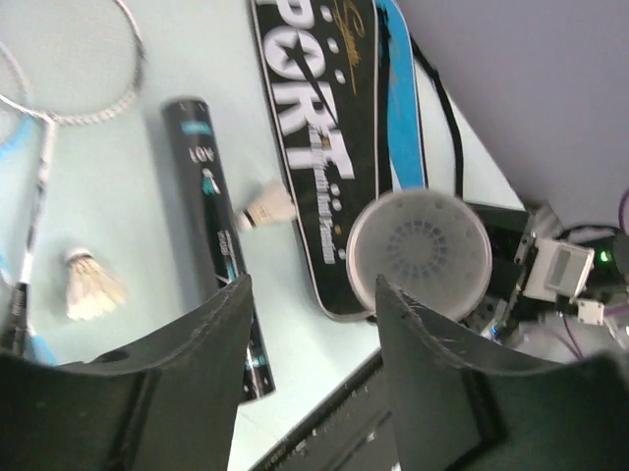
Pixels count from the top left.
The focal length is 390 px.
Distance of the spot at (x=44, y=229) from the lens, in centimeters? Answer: 45.5 centimeters
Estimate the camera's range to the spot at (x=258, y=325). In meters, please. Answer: 0.477 meters
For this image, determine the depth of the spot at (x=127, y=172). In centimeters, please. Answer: 51.0 centimeters
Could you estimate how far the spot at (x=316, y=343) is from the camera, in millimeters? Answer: 549 millimeters
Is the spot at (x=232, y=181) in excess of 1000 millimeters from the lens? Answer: No
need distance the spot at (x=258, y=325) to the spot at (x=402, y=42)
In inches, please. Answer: 24.5 inches
